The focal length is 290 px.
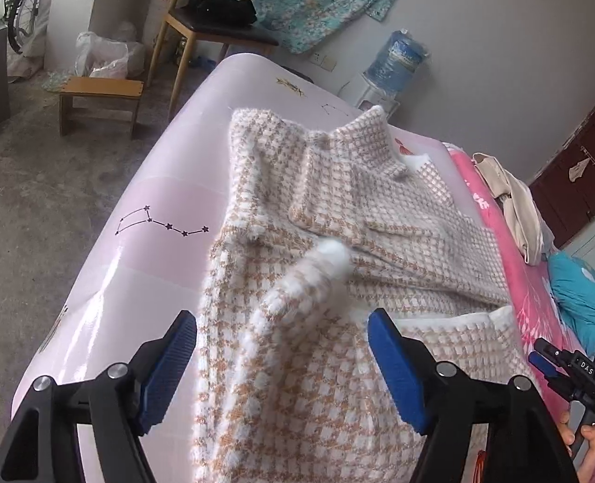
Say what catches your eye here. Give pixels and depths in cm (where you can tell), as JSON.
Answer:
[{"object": "teal cloth", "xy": [585, 299]}, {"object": "beige-and-white houndstooth sweater", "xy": [305, 388]}, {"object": "pale pink printed mat", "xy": [152, 271], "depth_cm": 18.0}, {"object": "water bottle", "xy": [396, 62]}, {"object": "low stool", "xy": [100, 95], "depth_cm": 66.8}, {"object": "wooden chair", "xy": [202, 25], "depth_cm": 75.0}]

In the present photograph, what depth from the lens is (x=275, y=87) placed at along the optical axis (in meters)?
0.458

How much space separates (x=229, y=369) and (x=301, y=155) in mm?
212

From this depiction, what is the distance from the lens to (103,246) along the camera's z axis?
7.36 inches

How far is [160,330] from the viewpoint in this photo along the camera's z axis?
16.2 cm

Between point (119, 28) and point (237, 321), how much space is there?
157.8 centimetres

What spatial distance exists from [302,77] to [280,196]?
1507mm

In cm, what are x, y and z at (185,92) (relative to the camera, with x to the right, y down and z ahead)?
(-53.5, -72.6, 117.6)

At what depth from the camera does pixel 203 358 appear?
150 millimetres

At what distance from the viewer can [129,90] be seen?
72.8 centimetres

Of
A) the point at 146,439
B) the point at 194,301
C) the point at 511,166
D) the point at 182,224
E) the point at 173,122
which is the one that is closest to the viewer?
the point at 146,439

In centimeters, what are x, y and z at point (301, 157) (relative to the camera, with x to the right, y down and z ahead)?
(0.4, -8.5, 27.9)

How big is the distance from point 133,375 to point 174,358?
20 mm

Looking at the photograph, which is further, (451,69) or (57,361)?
(451,69)

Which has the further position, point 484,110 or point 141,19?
point 484,110

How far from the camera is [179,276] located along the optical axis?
0.616ft

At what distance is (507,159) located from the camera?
2.100m

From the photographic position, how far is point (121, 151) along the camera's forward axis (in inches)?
31.64
